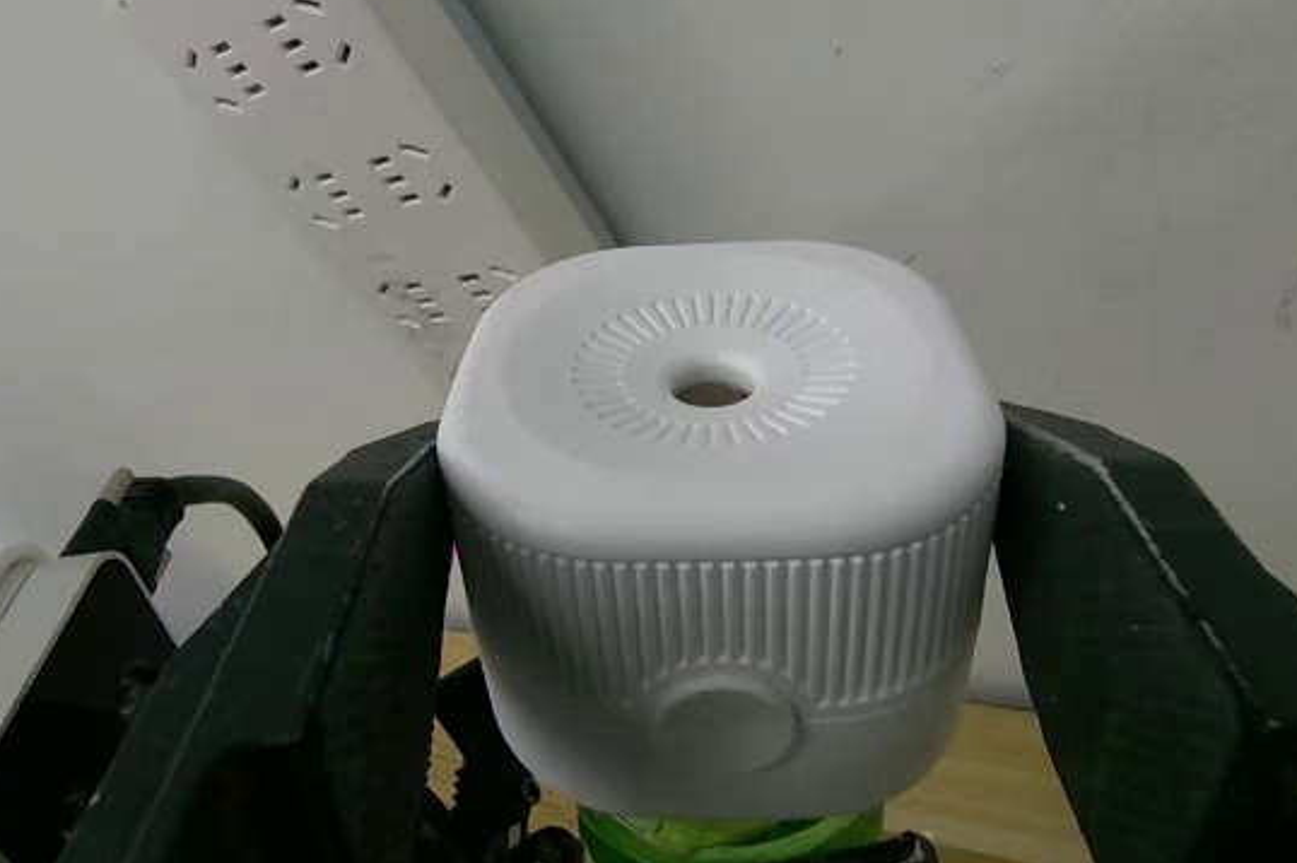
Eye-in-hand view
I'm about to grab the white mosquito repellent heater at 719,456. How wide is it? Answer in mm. About 49 mm.
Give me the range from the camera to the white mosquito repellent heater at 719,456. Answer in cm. Around 8.6 cm.
